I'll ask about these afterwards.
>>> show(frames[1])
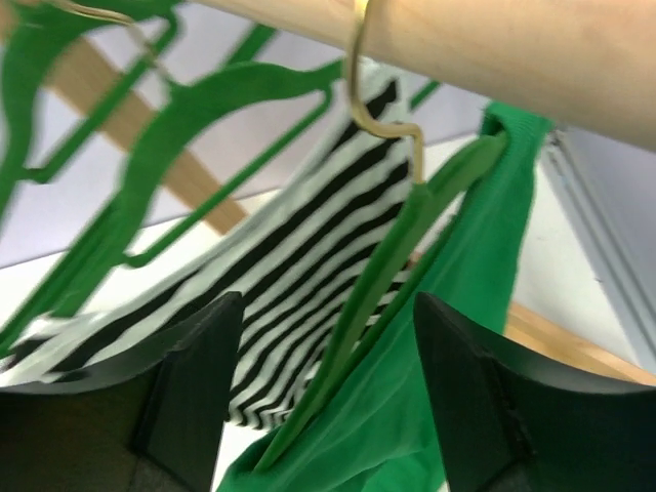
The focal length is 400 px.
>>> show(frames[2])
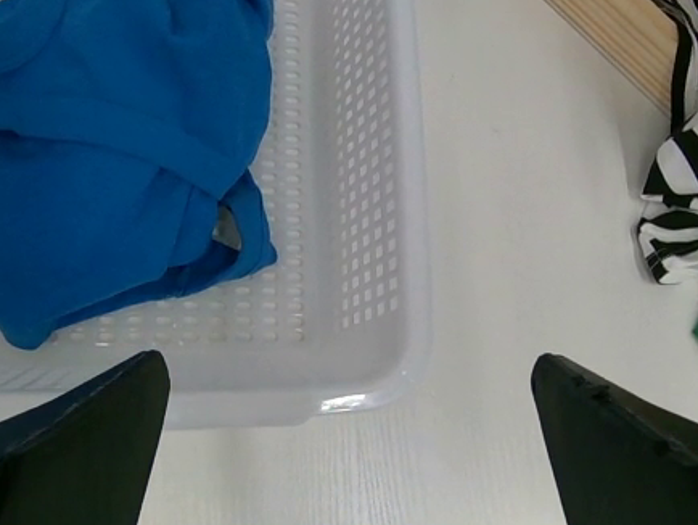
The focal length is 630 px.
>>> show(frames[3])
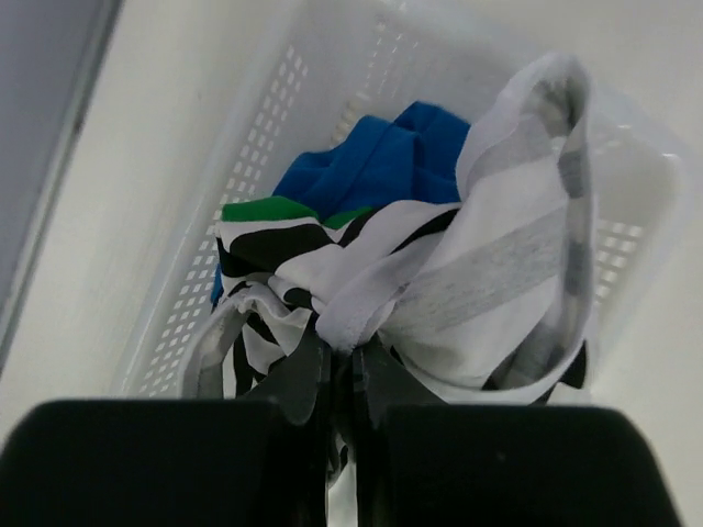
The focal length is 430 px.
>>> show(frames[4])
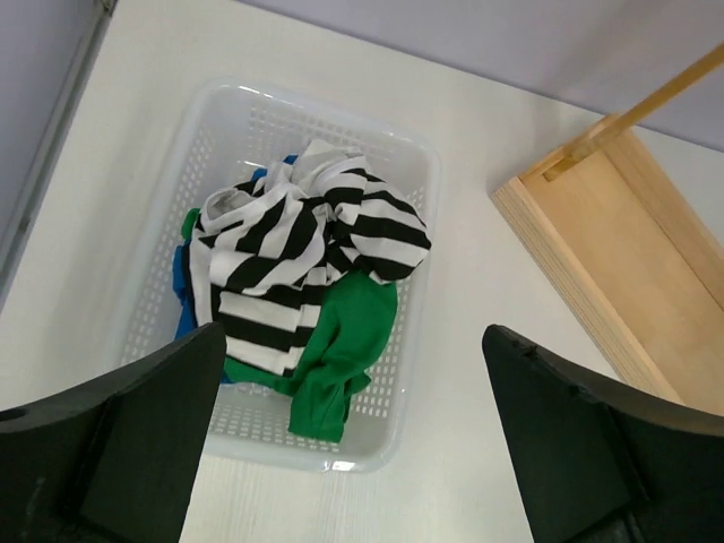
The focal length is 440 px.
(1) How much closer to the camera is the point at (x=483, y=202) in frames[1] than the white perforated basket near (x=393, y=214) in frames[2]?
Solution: 14.2 centimeters
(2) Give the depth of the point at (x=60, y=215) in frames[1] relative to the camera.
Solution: 70.1 centimeters
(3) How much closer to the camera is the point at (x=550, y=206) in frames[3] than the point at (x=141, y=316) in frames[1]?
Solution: 9.8 centimeters
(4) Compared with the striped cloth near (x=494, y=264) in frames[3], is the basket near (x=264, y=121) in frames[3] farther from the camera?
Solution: Yes
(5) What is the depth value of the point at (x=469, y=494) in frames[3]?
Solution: 3.1 centimeters
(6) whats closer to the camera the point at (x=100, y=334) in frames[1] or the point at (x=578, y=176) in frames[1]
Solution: The point at (x=100, y=334) in frames[1]
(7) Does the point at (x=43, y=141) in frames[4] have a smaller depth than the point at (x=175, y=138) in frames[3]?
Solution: No
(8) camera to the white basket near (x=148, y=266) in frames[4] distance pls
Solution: 38.8 centimeters
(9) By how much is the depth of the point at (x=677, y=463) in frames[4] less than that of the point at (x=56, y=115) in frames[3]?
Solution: 29.4 centimeters
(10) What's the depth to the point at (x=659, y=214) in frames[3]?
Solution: 25.4 centimeters
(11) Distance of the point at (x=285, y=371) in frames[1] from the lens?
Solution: 45.0 centimeters
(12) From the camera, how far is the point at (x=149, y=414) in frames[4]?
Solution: 9.4 centimeters
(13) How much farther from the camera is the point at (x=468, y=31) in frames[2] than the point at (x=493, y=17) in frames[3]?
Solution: 14.7 centimeters
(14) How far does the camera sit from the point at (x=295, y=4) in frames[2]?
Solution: 45.0 centimeters
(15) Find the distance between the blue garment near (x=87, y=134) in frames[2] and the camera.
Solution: 33.6 centimeters
